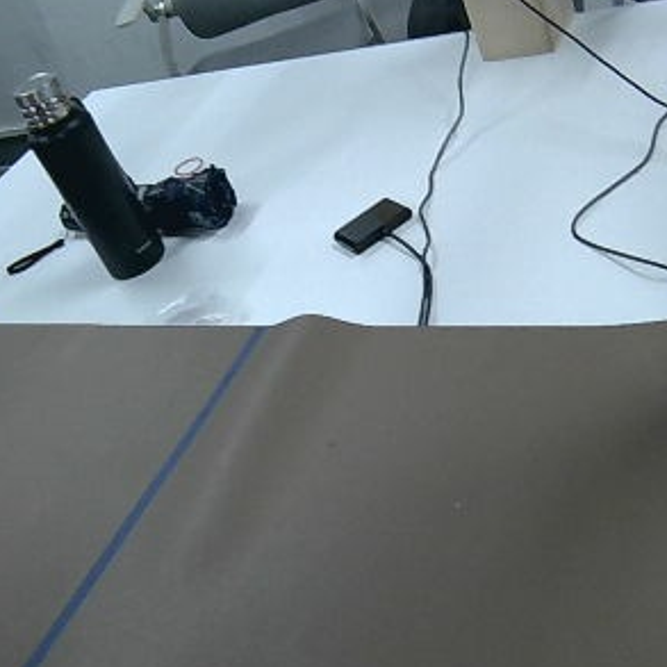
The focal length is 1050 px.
Does the width of the black bottle exceed 1.7 in? (Y/N)
Y.
The length of the black bottle is what? Roughly is fine.
About 9 in, I think.
From the camera, how far is the black bottle? Roughly is fine.
About 42 in from the camera.
